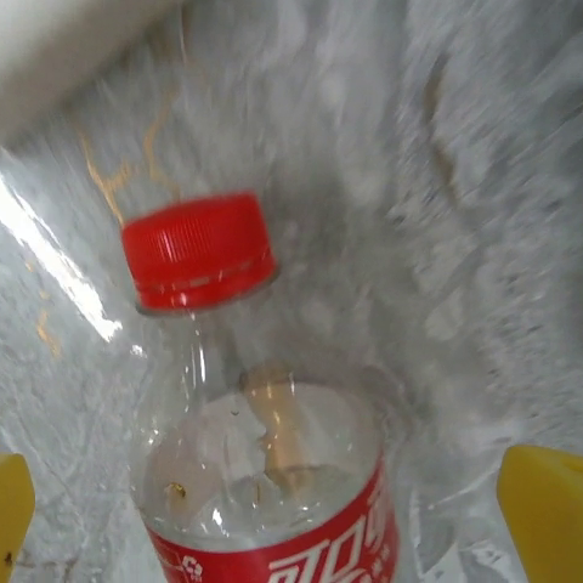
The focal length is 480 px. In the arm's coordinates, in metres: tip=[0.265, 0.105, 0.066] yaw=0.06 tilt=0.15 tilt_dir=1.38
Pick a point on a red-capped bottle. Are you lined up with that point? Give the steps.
Red-capped bottle: pixel (260, 479)
Where the gripper would land: (265, 462)
Offset right in the picture: about -0.001 m
Offset up in the picture: about -0.004 m
Picture right, in the arm's axes = (cos(yaw), sin(yaw)) = (cos(0.06), sin(0.06)) = (0.998, 0.060)
Picture up, in the arm's axes = (-sin(yaw), cos(yaw)) = (-0.060, 0.998)
Move = offset right * picture right + offset up * picture up = -0.001 * (0.998, 0.060) + (-0.004) * (-0.060, 0.998) = (-0.001, -0.004) m
Goal = tip + move = (0.265, 0.105) + (-0.001, -0.004) = (0.264, 0.101) m
Distance to move = sqrt((-0.001)^2 + (-0.004)^2) = 0.004 m
Lined up (within 0.02 m)? 0.004 < 0.02, so yes
